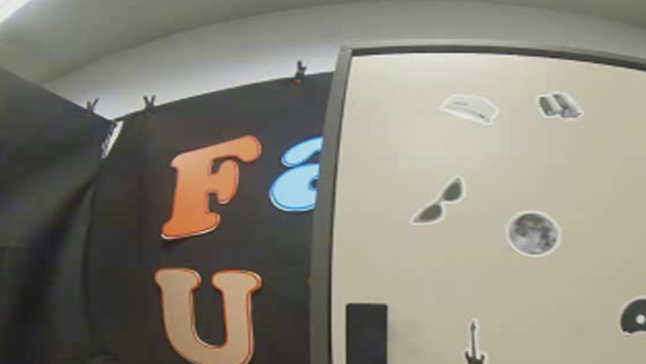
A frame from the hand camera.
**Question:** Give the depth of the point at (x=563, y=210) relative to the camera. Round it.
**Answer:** About 27 cm

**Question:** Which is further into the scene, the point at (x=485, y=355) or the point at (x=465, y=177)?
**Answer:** The point at (x=465, y=177)

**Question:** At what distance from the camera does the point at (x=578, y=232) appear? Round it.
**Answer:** About 26 cm

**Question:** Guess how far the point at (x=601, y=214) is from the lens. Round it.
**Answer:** About 26 cm

